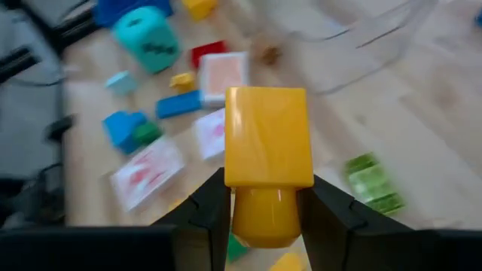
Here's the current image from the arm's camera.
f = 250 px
Let me know whether the yellow brick exceeds 2 in in width.
=> no
Need depth of the yellow brick from the camera. Round it.
=> ~4 in
